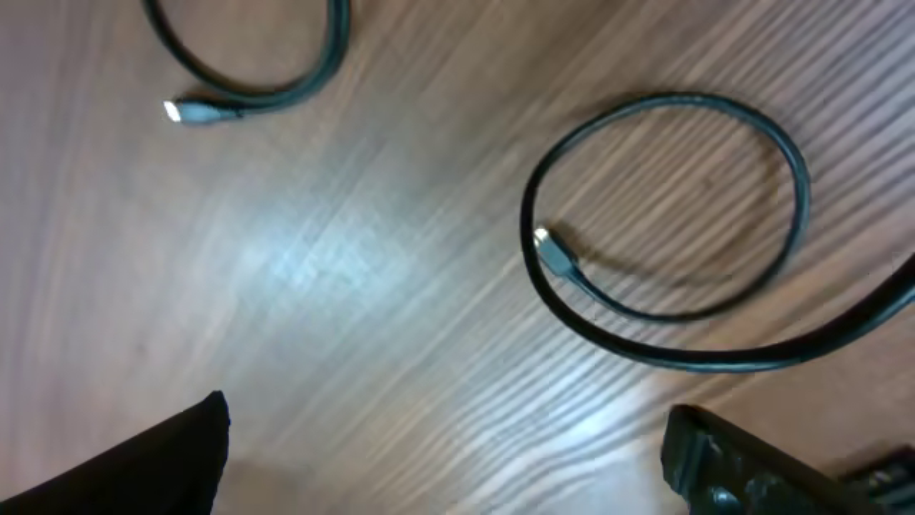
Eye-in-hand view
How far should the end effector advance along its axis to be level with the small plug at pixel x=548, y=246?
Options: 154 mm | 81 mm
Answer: 154 mm
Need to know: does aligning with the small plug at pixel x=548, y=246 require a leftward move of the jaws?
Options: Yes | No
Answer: No
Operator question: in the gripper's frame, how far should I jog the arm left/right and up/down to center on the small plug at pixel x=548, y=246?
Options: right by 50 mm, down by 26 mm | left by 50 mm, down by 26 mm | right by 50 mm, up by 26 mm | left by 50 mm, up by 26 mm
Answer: right by 50 mm, down by 26 mm
